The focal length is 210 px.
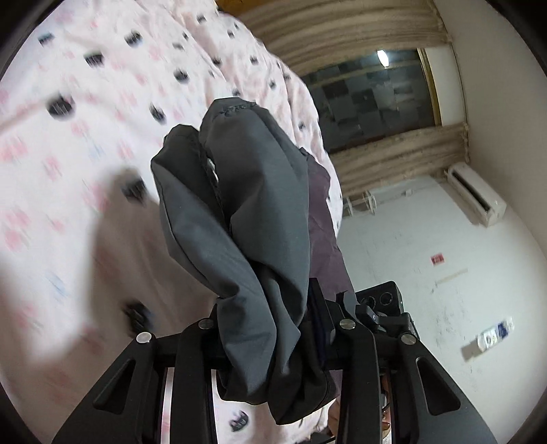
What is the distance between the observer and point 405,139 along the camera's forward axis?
1.810m

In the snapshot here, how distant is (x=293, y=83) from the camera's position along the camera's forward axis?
719 mm

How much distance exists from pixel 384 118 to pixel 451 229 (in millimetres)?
1360

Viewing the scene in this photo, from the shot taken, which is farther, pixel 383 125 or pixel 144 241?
pixel 383 125

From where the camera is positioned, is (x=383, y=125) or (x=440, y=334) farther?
(x=383, y=125)

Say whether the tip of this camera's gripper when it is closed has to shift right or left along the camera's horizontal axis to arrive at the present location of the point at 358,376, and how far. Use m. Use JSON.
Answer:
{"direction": "right", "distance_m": 0.027}

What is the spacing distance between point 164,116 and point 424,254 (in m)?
2.060

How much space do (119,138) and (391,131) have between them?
248.9 centimetres

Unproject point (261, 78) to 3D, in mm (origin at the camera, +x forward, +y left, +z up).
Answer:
(594, 41, 537)

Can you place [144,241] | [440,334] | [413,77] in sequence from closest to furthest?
[144,241], [440,334], [413,77]

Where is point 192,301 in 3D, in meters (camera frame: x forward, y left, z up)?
(0.196, 0.082, -0.072)

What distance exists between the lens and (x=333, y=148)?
2.140 metres

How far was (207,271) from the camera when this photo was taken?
8.1 cm

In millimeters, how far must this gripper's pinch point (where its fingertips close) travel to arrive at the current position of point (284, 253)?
49

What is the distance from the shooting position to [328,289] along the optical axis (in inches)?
5.89

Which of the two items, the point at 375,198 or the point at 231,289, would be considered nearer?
the point at 231,289

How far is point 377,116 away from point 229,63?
6.363 feet

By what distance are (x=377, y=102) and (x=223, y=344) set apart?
2406 millimetres

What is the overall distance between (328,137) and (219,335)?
7.634 ft

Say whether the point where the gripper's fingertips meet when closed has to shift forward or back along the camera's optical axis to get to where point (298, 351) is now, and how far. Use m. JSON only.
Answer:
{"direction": "back", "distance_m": 0.046}

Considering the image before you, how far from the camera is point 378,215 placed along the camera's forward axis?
214.9cm

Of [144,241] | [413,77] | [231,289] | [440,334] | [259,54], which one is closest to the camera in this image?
[231,289]

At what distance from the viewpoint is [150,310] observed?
0.479ft

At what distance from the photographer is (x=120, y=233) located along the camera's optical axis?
143 millimetres

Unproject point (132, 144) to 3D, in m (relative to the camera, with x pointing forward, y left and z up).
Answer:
(0.177, 0.153, 0.094)

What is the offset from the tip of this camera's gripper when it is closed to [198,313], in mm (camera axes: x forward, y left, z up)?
(65, 77, -50)

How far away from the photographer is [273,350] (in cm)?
7.5
